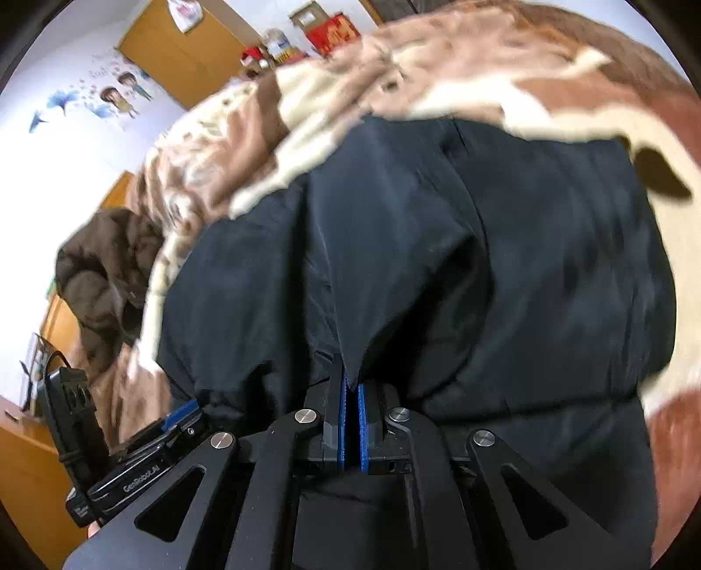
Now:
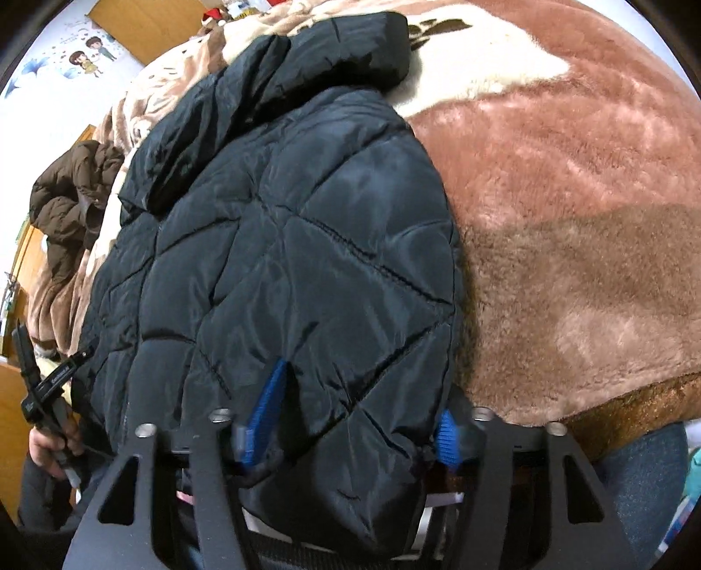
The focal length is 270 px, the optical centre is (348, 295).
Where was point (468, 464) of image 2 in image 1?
on the gripper
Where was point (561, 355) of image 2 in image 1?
out of view
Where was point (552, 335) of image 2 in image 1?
out of view
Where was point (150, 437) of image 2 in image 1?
on the gripper
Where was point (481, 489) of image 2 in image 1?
on the gripper
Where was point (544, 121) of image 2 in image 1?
out of view
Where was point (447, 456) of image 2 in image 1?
on the gripper
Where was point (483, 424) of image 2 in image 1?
on the gripper
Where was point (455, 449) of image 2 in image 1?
on the gripper
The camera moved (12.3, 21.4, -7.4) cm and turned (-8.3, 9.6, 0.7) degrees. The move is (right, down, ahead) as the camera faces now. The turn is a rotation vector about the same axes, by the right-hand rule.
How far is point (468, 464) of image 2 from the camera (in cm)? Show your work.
In image 1: it moves with the camera, so can't triangulate
Depth: about 6.0 cm
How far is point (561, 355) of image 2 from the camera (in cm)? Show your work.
In image 1: out of view, so can't triangulate
Depth: about 8.3 cm
